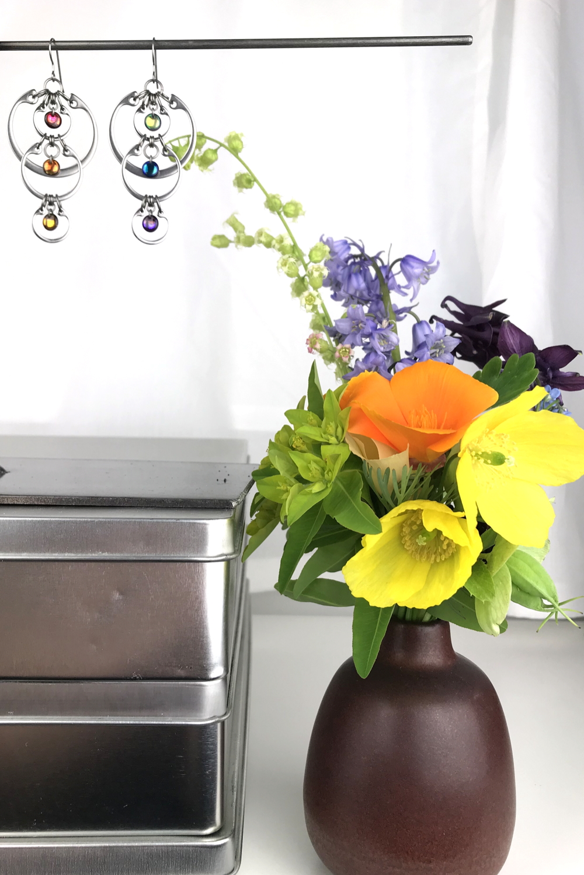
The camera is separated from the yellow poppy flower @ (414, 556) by 11.7 inches.
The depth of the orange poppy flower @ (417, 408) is 11.8 inches.
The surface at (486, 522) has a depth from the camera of 11.8 inches.
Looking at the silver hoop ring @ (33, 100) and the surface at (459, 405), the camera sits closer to the surface at (459, 405).
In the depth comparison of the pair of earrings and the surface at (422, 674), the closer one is the surface at (422, 674).
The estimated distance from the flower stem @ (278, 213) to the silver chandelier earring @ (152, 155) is 2.0 inches.
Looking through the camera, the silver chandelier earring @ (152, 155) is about 14.1 inches away.
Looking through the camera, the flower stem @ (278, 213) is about 14.8 inches away.
